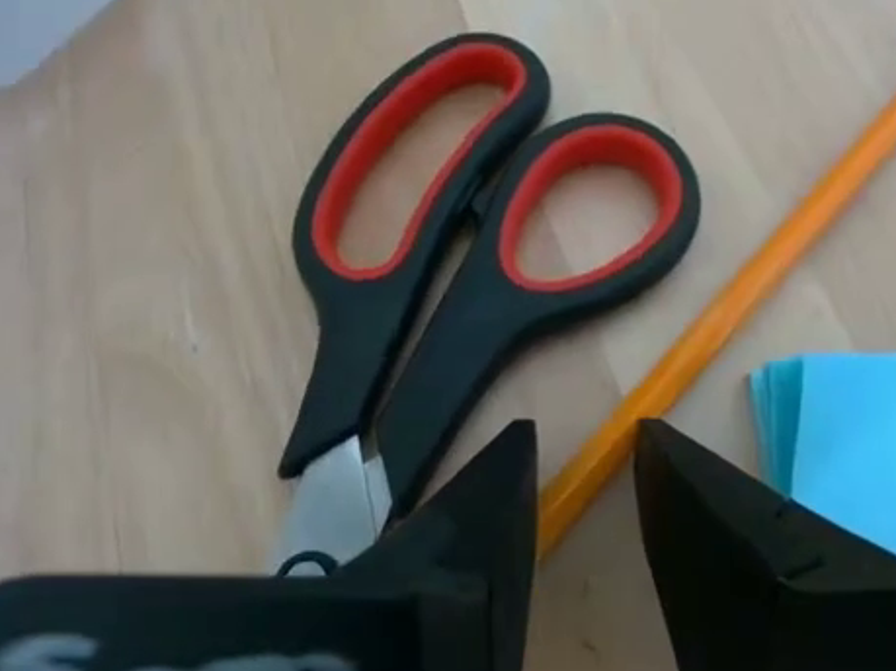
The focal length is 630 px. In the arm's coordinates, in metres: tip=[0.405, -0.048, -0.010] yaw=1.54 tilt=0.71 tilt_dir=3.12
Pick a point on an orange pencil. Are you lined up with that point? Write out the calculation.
Orange pencil: pixel (569, 492)
Spot straight below the gripper: (582, 446)
Error right in the image ≈ -0.003 m
Error up in the image ≈ -0.008 m
Image right, in the arm's axes = (cos(yaw), sin(yaw)) = (cos(1.54), sin(1.54)) = (0.031, 1.000)
Image up, in the arm's axes = (-sin(yaw), cos(yaw)) = (-1.000, 0.031)
Move = error right × image right + error up × image up = -0.003 × (0.031, 1.000) + (-0.008) × (-1.000, 0.031) = (0.008, -0.003) m
Target = tip + move = (0.405, -0.048) + (0.008, -0.003) = (0.413, -0.051) m
Distance to move = √(0.008² + (-0.003)²) = 0.009 m
Lined up (within 0.02 m)? 0.009 < 0.02, so yes
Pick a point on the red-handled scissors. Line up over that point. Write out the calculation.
Red-handled scissors: pixel (504, 307)
Spot straight below the gripper: (582, 446)
Error right in the image ≈ -0.014 m
Error up in the image ≈ 0.024 m
Image right, in the arm's axes = (cos(yaw), sin(yaw)) = (cos(1.54), sin(1.54)) = (0.031, 1.000)
Image up, in the arm's axes = (-sin(yaw), cos(yaw)) = (-1.000, 0.031)
Move = error right × image right + error up × image up = -0.014 × (0.031, 1.000) + 0.024 × (-1.000, 0.031) = (-0.024, -0.013) m
Target = tip + move = (0.405, -0.048) + (-0.024, -0.013) = (0.381, -0.061) m
Distance to move = √((-0.024)² + (-0.013)²) = 0.027 m
Lined up to begin with (within 0.02 m)? 0.027 ≥ 0.02, so no
